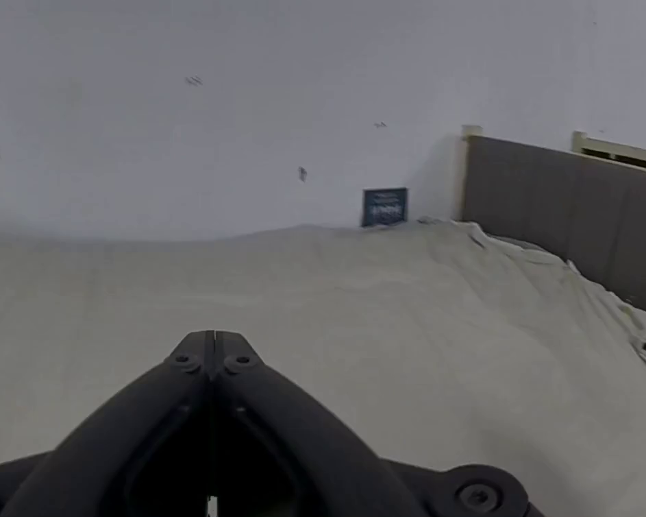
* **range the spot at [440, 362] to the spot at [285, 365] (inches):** 10.1
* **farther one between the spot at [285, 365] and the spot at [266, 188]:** spot at [266, 188]
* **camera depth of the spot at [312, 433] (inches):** 2.9
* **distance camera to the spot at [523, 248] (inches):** 40.4
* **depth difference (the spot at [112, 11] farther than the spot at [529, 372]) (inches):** 7.6
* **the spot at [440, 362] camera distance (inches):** 25.4
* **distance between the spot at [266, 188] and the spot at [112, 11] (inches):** 28.1
